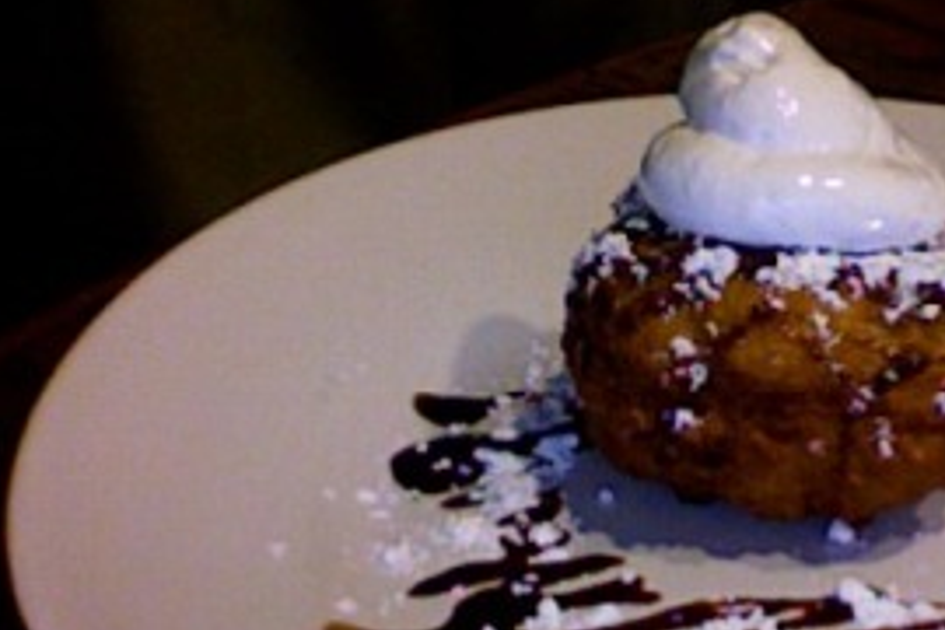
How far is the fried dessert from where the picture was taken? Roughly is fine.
around 58 cm
